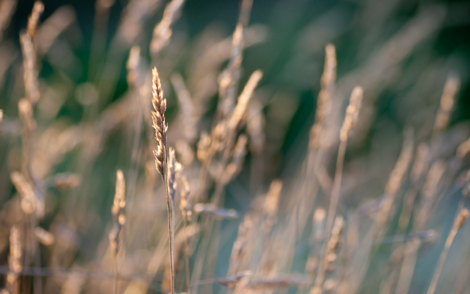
Measured in 3D, the distance from the golden spikelet at pixel (159,122) to the dry grass stalk at pixel (339,172) is 17.0 cm.
The longest side of the golden spikelet at pixel (159,122) is approximately 5.5 cm.
